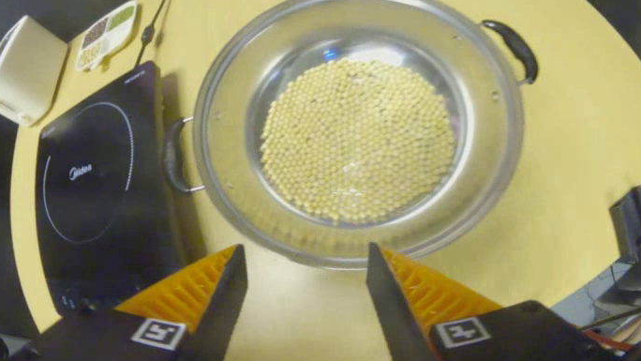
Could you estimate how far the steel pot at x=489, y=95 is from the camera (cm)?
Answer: Approximately 22.6 cm
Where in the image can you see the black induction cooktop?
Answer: x=100, y=179
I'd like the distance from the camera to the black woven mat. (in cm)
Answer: Not in view
